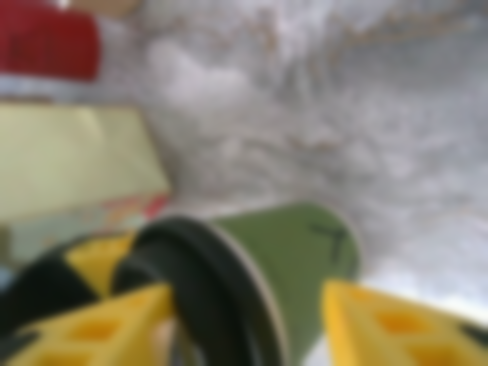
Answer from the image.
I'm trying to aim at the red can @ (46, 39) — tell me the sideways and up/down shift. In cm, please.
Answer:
Left by 22.4 cm; up by 7.7 cm
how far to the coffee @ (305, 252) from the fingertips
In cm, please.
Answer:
4.3 cm
